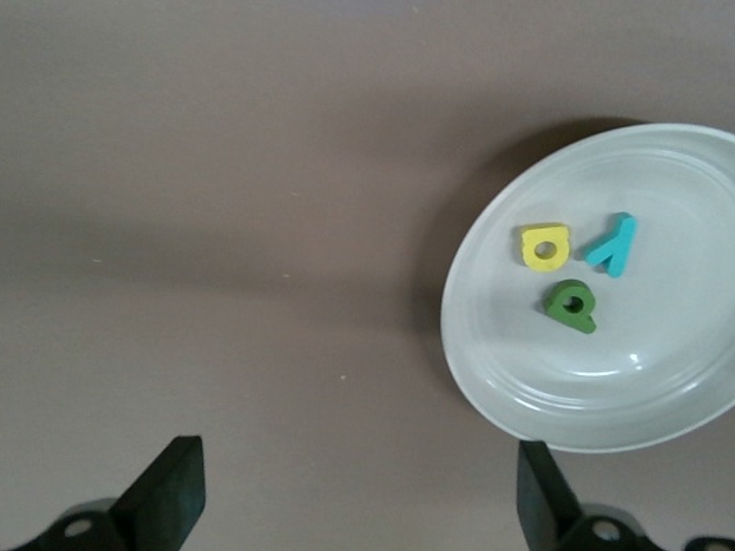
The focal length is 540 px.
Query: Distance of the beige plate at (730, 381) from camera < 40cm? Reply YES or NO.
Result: YES.
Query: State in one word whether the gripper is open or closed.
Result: Open
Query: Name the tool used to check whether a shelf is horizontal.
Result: A spirit level
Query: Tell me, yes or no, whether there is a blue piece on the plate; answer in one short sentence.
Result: Yes, a blue piece is on the plate.
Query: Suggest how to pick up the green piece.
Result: Grip its outer edges gently
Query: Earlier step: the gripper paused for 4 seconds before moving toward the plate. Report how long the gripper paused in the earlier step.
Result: 4 seconds
